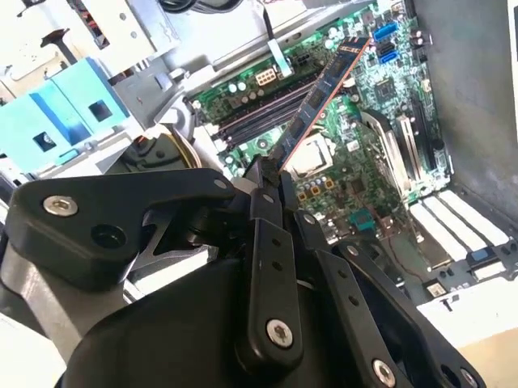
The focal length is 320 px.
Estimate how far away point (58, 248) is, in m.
0.06
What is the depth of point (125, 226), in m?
0.07
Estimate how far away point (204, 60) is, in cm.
33.9
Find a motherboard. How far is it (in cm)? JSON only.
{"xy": [373, 155], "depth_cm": 35.0}
